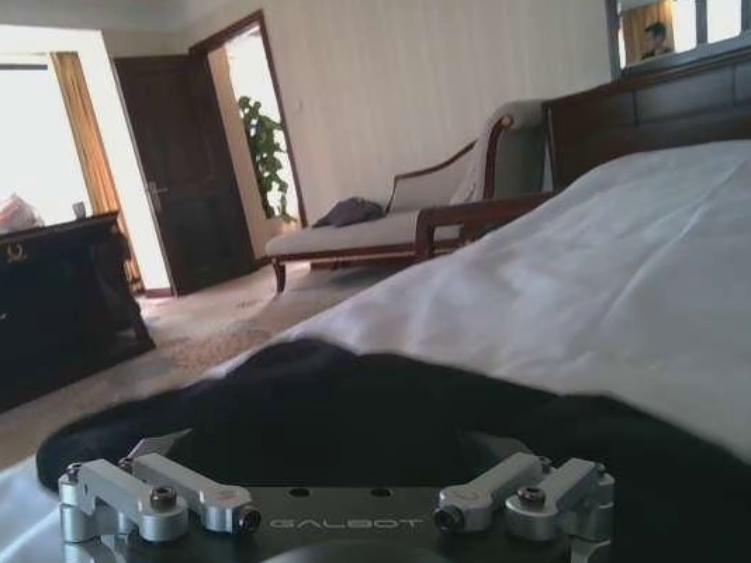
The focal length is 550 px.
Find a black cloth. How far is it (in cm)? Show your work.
Pixel: (355, 210)
Edges: (322, 217), (379, 205)
Size in pixels = √((379 − 322)² + (217 − 205)²) = 58 px
Physical size ≈ 42.0 cm
Distance from the camera = focal length × physical size ÷ size in pixels = 550 × 42.0 ÷ 58 = 398.3 cm
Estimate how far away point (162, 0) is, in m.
4.69
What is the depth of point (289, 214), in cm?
528.3
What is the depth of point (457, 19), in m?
3.33
